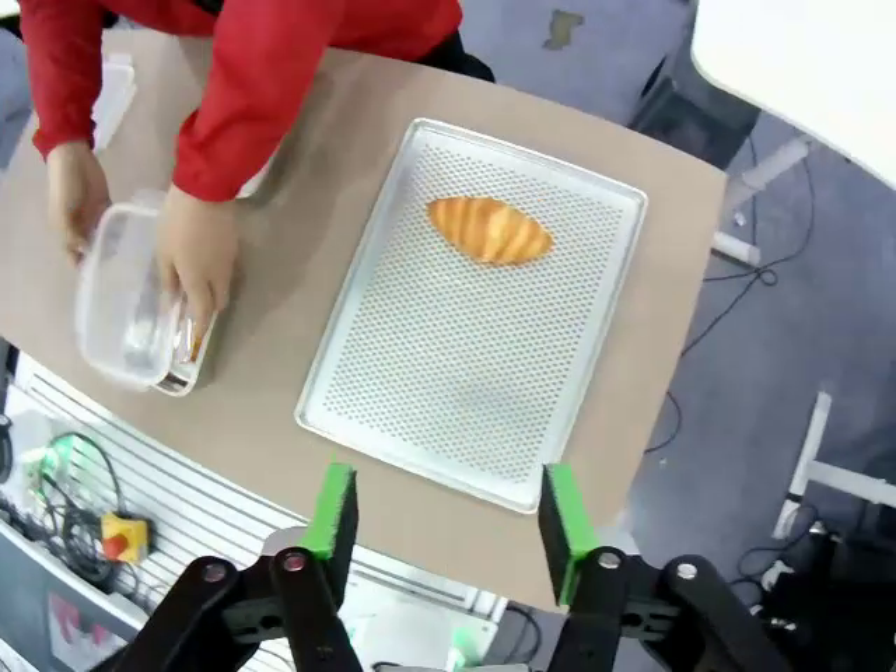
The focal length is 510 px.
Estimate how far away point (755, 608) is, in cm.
133.9
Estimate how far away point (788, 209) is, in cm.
143.3
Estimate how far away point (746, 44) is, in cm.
57.9
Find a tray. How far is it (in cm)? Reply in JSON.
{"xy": [422, 394], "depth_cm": 58.6}
